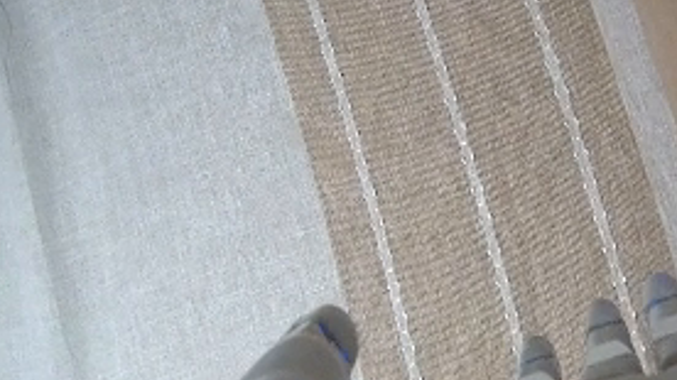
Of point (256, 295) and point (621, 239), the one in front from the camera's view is point (621, 239).
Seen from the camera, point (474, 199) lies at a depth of 0.53m.
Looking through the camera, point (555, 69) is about 0.51m away.
